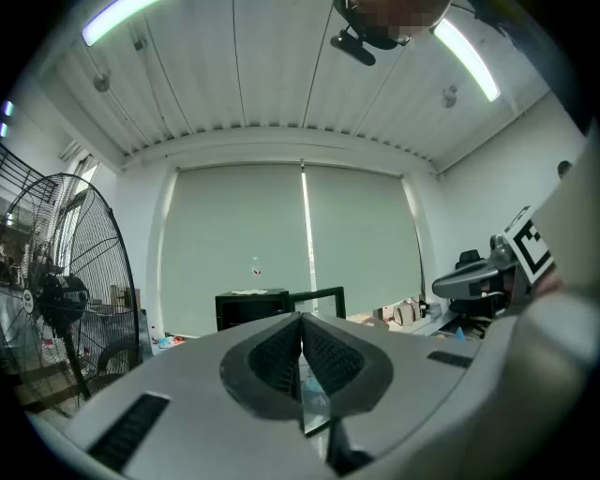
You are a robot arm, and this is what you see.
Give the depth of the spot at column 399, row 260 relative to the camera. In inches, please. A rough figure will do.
Close to 68 in.
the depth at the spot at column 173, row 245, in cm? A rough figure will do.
I'd estimate 135 cm.
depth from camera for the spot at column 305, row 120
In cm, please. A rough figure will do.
That's 150 cm.
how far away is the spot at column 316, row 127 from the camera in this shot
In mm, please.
About 1601 mm from the camera.
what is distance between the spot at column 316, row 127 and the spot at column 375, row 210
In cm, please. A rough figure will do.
Around 142 cm.
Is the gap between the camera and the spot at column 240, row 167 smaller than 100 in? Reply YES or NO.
YES
